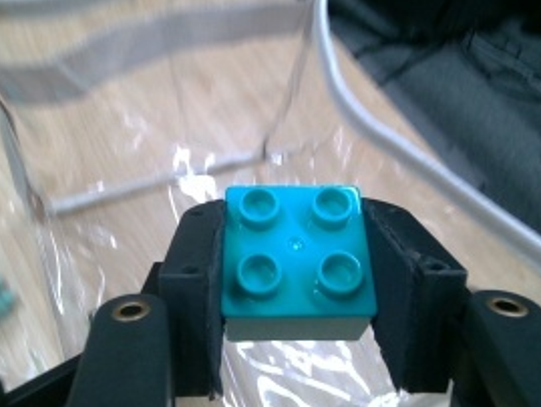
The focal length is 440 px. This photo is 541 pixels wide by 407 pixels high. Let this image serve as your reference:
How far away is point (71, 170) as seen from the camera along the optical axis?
350 millimetres

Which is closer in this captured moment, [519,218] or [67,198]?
[67,198]

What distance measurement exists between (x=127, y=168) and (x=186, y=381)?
0.31 meters

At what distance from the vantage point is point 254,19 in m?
0.25

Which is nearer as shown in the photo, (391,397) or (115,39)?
(115,39)

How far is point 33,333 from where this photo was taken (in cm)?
28.1

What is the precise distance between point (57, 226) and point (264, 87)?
0.24m

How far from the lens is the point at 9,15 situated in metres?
0.14

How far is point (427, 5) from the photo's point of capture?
1.49 metres

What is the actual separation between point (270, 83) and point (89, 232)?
239 millimetres

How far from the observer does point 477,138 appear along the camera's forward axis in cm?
146.8

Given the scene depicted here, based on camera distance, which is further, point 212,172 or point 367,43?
point 367,43

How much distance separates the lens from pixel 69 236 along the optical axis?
1.051ft

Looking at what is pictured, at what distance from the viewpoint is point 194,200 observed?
361 millimetres

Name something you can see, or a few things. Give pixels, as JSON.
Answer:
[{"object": "clear bag", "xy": [133, 113]}]

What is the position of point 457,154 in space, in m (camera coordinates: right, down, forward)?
(0.593, -0.157, 1.407)

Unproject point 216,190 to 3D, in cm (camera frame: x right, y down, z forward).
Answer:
(-4.6, -1.1, 37.1)

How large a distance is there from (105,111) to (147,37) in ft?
0.62
